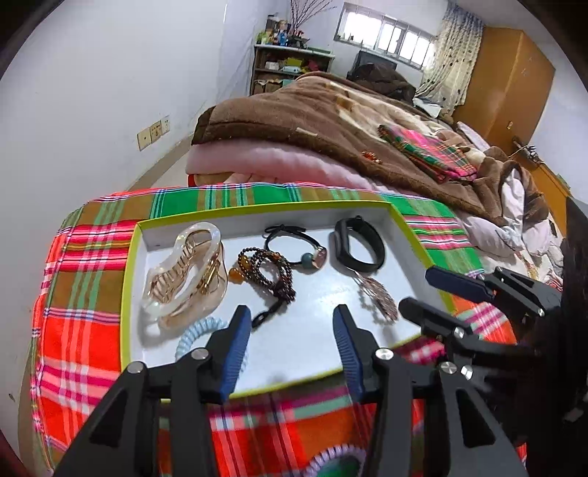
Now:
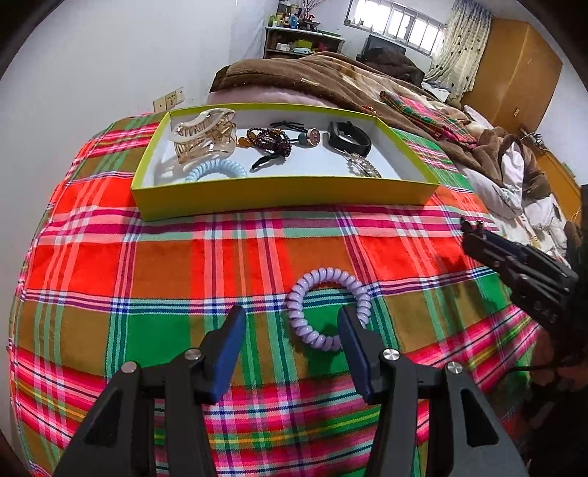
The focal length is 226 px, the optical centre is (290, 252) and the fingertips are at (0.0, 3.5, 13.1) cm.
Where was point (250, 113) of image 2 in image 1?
[239, 219]
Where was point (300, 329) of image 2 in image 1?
out of view
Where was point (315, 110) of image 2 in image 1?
[318, 206]
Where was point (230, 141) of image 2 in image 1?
[219, 283]
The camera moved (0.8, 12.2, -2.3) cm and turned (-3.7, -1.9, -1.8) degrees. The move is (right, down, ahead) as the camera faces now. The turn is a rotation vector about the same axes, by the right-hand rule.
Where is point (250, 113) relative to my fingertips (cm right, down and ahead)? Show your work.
Match in image 1: (239, 219)
Lens distortion: too large to triangulate
Estimated depth ≈ 23.3 cm
Right of the camera ≈ -4.9 cm
Down from the camera ≈ -16.7 cm
From the fingertips = (right, down, depth) - fingertips = (-4.9, -16.7, 23.3) - (0.0, 3.5, 13.1) = (-4.9, -20.2, 10.2) cm
If I closed now, would that point be between the fingertips? no
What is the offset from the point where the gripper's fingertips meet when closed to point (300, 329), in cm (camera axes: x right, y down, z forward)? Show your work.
Match in image 1: out of view, so can't triangulate
Estimated depth ≈ 11.8 cm
Right of the camera ≈ 0.5 cm
Down from the camera ≈ 4.2 cm
From the fingertips = (right, down, depth) - fingertips = (0.5, 4.2, 11.8) - (0.0, 3.5, 13.1) = (0.5, 0.7, -1.3) cm
If I closed now, would that point be between the fingertips? yes
